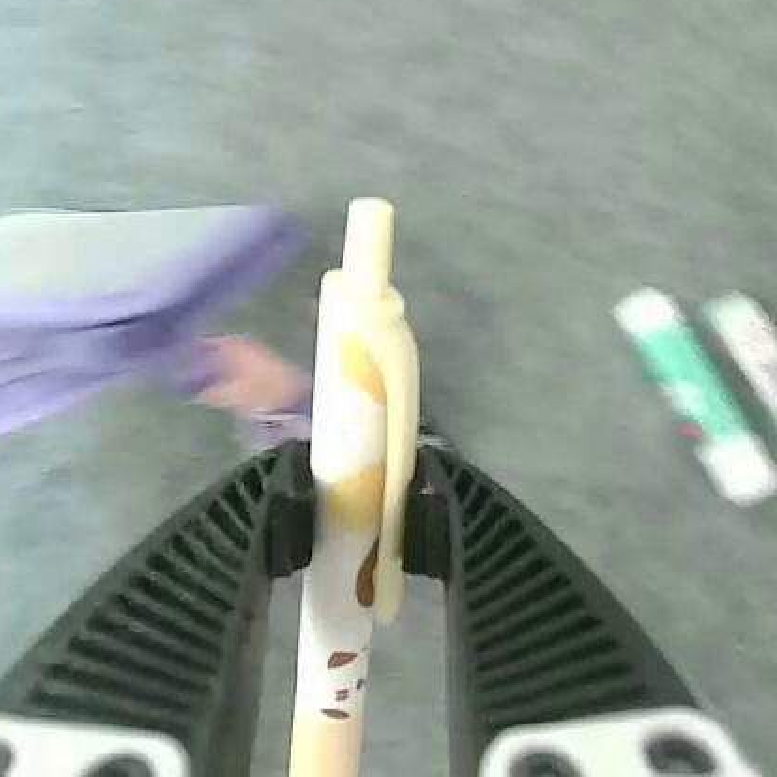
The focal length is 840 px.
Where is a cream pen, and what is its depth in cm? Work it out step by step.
Pixel: (366, 359)
Endpoints: (318, 489), (404, 495)
Size in the image = √((404 − 318)² + (495 − 489)²) = 86 px
True size ≈ 1.3 cm
Depth = focal length × true size / size in the image = 840 × 1.3 / 86 = 12.7 cm
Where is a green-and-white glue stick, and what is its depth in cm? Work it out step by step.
Pixel: (732, 455)
Endpoints: (633, 293), (761, 501)
Size in the image = √((761 − 633)² + (501 − 293)²) = 244 px
True size ≈ 9.1 cm
Depth = focal length × true size / size in the image = 840 × 9.1 / 244 = 31.3 cm
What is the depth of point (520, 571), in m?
0.104
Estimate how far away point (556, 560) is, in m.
0.104
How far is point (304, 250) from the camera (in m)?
0.359
